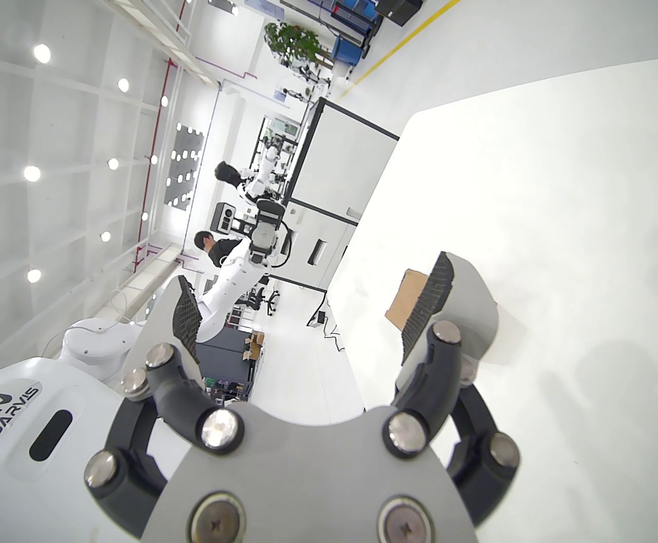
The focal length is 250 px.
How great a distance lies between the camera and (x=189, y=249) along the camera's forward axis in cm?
581.8

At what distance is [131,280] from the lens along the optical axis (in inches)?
206.27

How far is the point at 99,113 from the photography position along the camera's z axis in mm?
3498

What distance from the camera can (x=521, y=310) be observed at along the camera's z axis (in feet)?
0.865

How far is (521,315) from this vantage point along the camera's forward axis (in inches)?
10.31

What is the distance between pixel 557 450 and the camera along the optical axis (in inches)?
7.45

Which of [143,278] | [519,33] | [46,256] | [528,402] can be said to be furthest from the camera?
[143,278]

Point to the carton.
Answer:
[406,293]

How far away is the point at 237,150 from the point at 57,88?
124.15 inches

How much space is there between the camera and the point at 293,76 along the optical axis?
16.651 feet

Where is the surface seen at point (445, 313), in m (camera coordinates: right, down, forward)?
(0.041, 0.017, 0.078)

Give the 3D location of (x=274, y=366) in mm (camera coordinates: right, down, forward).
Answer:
(-616, 1540, 3554)

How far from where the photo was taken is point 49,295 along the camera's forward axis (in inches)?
142.27

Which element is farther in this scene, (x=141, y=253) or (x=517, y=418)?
(x=141, y=253)

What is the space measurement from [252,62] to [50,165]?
405.2 cm

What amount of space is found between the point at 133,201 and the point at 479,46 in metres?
5.868

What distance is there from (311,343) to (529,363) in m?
2.503

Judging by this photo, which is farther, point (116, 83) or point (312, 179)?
point (116, 83)
